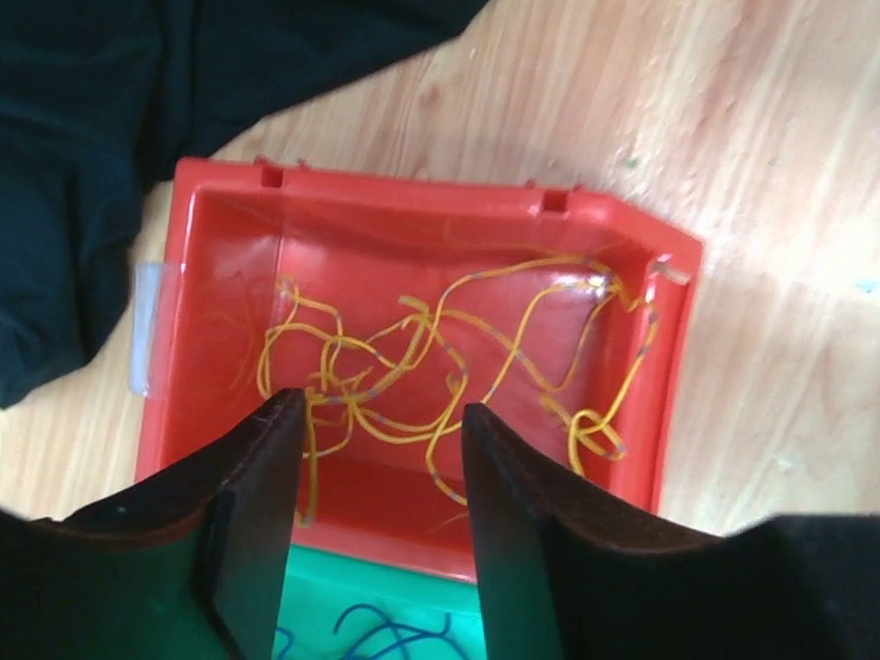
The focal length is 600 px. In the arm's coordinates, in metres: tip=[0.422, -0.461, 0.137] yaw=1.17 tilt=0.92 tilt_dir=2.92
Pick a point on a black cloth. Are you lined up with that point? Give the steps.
Black cloth: at (3, 113)
Going straight down, the gripper lands at: (440, 387)
Error right in the picture: about -0.145 m
Error up in the picture: about 0.096 m
Picture right, in the arm's axes = (cos(yaw), sin(yaw)) = (cos(1.17), sin(1.17)) = (0.390, 0.921)
Picture up, in the arm's axes = (-sin(yaw), cos(yaw)) = (-0.921, 0.390)
Move = error right * picture right + error up * picture up = -0.145 * (0.390, 0.921) + 0.096 * (-0.921, 0.390) = (-0.145, -0.096) m
Goal = tip + move = (0.422, -0.461) + (-0.145, -0.096) = (0.277, -0.557) m
Distance to move = sqrt((-0.145)^2 + (-0.096)^2) = 0.174 m
Lined up (within 0.02 m)? 0.174 >= 0.02, so no
